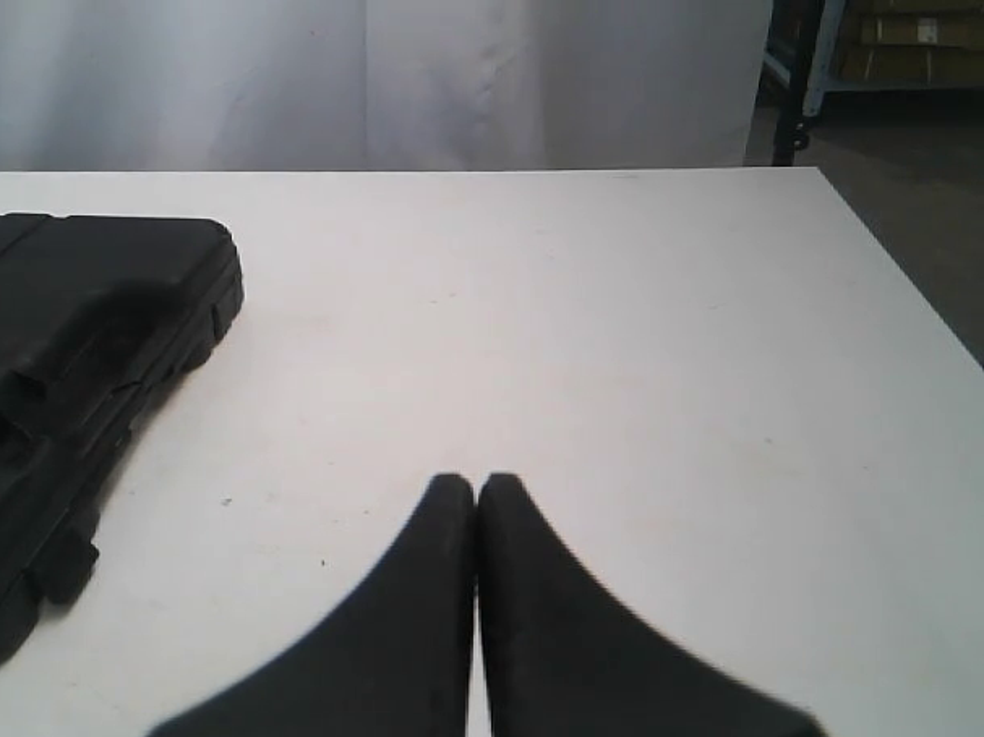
Input: which way to nudge the arm for the case at pixel (60, 389), left or right
Output: left
Input: Tell me the along-axis distance from the gripper's tips to the case at pixel (60, 389). [metres]
Output: 0.246
